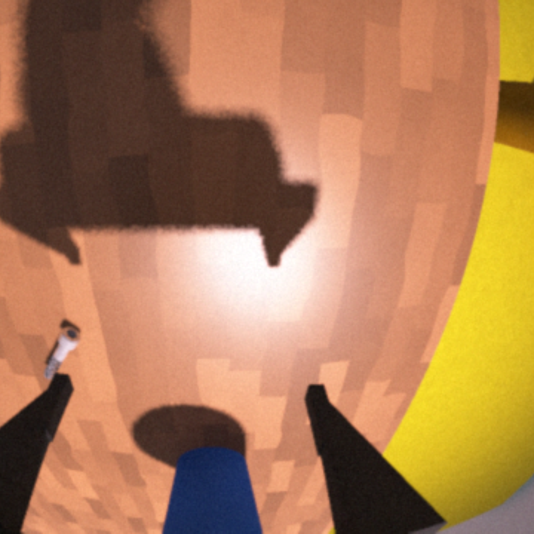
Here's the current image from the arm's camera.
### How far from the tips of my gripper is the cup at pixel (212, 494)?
134 millimeters

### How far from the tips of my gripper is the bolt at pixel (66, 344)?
94 millimeters

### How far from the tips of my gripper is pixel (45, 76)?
155 millimeters

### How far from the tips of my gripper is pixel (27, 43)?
174 millimeters

